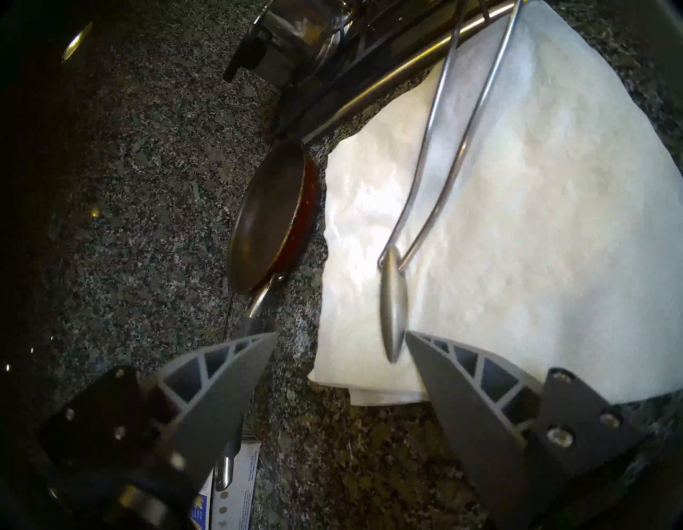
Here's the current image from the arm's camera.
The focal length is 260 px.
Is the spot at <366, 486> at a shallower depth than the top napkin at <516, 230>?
no
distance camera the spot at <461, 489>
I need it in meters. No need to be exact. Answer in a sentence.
The spot at <461, 489> has a depth from the camera of 0.11 meters.
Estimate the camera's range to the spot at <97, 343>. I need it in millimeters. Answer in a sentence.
The distance from the camera to the spot at <97, 343> is 302 millimeters.
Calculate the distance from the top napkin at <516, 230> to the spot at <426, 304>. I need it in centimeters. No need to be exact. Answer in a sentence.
The 3D distance between the top napkin at <516, 230> and the spot at <426, 304> comes to 5 centimeters.
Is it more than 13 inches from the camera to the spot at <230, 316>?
yes
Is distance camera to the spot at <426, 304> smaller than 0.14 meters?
yes
